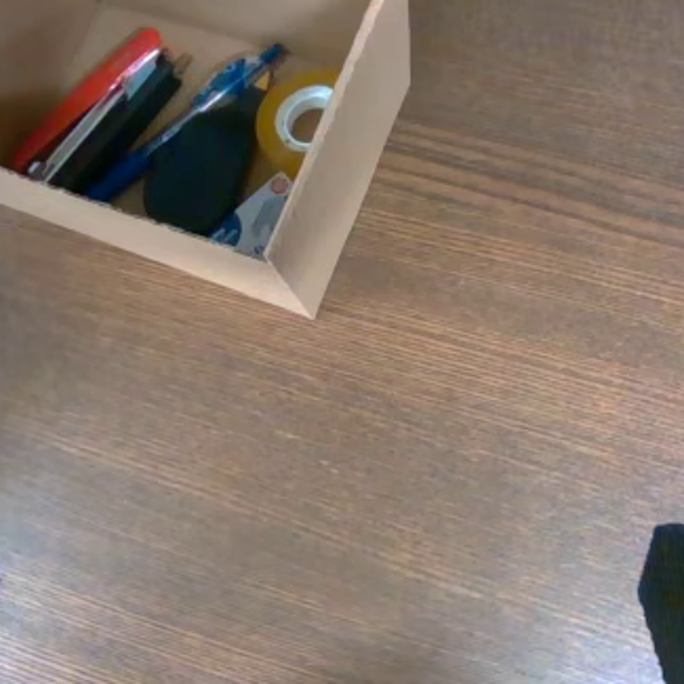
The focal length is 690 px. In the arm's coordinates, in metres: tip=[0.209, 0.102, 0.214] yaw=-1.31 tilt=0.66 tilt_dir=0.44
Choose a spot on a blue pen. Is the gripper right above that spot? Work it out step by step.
Blue pen: at (245, 72)
Going straight down, the gripper lands at: (389, 487)
Offset right in the picture ≈ -0.071 m
Offset up in the picture ≈ 0.208 m
Picture right, in the arm's axes = (cos(yaw), sin(yaw)) = (cos(-1.31), sin(-1.31)) = (0.258, -0.966)
Picture up, in the arm's axes = (-sin(yaw), cos(yaw)) = (0.966, 0.258)
Move = offset right × picture right + offset up × picture up = -0.071 × (0.258, -0.966) + 0.208 × (0.966, 0.258) = (0.183, 0.122) m
Goal = tip + move = (0.209, 0.102) + (0.183, 0.122) = (0.392, 0.224) m
Length of the move = √(0.183² + 0.122²) = 0.220 m
Lined up (within 0.02 m)? 0.220 ≥ 0.02, so no
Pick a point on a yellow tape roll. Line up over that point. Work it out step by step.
Yellow tape roll: at (299, 95)
Going straight down, the gripper lands at: (389, 487)
Offset right in the picture ≈ -0.041 m
Offset up in the picture ≈ 0.189 m
Picture right, in the arm's axes = (cos(yaw), sin(yaw)) = (cos(-1.31), sin(-1.31)) = (0.258, -0.966)
Picture up, in the arm's axes = (-sin(yaw), cos(yaw)) = (0.966, 0.258)
Move = offset right × picture right + offset up × picture up = -0.041 × (0.258, -0.966) + 0.189 × (0.966, 0.258) = (0.172, 0.088) m
Goal = tip + move = (0.209, 0.102) + (0.172, 0.088) = (0.381, 0.190) m
Length of the move = √(0.172² + 0.088²) = 0.193 m
Lined up to begin with (within 0.02 m)? 0.193 ≥ 0.02, so no
